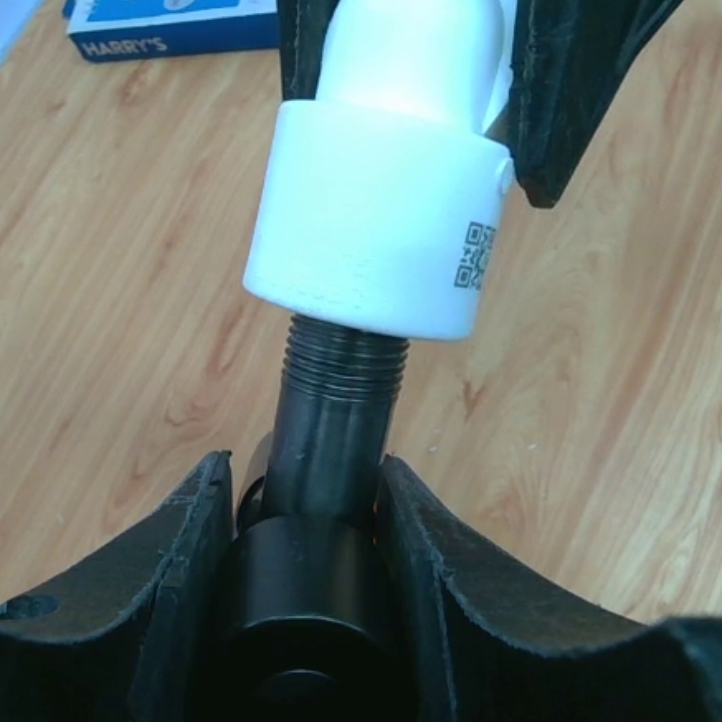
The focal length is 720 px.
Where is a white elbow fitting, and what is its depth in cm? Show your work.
Position in the image: (389, 175)
Endpoints: (275, 125), (512, 173)
Apparent span = √((512 - 275)² + (173 - 125)²) = 242 px
Actual span ≈ 3.4 cm
Depth = focal length × actual span / apparent span = 720 × 3.4 / 242 = 10.1 cm
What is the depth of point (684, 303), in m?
0.395
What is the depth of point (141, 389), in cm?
47.2
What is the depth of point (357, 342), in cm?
10.5
